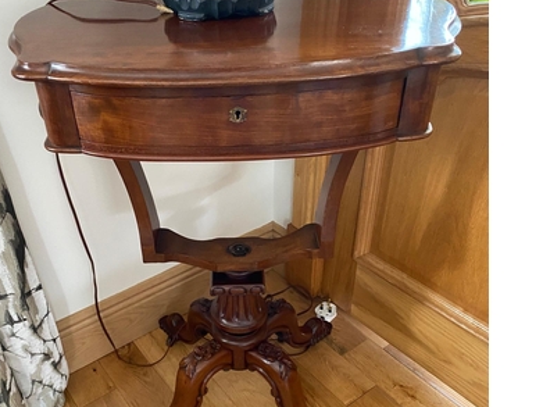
**Question:** what length is the table drawer at (x=235, y=120)
[cm] Answer in JSON.
**Answer:** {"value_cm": 43.7}

**Question:** What's the straight distance from the table drawer at (x=235, y=120) over to the mahogany side table at (x=239, y=115) (cm)? Answer in JSON.
**Answer:** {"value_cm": 0.8}

